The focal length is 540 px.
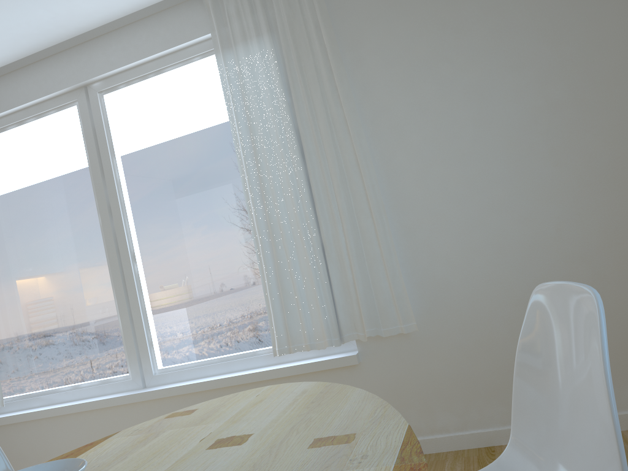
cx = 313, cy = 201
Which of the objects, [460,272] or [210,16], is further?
[210,16]

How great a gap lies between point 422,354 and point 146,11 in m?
2.51

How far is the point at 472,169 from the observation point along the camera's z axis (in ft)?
8.80

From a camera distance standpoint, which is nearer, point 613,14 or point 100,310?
point 613,14

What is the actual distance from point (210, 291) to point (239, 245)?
33 centimetres

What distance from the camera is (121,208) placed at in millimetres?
3363

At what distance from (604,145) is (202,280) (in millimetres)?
2243

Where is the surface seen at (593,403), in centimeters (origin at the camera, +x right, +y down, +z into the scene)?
(56, 41, 109)

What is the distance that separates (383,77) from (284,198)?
0.82 meters

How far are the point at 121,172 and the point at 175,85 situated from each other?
0.64 meters

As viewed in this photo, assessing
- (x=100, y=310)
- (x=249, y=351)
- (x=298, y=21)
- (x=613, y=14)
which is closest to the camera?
(x=613, y=14)

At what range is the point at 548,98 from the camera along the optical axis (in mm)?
2589

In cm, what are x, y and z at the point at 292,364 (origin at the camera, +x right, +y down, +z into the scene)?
(-11, 88, 291)

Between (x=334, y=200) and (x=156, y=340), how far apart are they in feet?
4.71

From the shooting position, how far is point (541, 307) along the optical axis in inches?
50.9

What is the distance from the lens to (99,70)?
11.0ft

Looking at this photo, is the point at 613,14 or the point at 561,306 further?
the point at 613,14

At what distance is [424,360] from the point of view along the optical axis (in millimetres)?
2726

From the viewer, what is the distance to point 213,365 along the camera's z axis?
313 cm

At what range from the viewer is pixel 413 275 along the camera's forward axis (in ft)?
9.03

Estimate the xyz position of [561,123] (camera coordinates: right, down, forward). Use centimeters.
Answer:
(117, -37, 257)

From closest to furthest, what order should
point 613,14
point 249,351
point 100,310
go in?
point 613,14 < point 249,351 < point 100,310

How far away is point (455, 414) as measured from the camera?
2.67 m
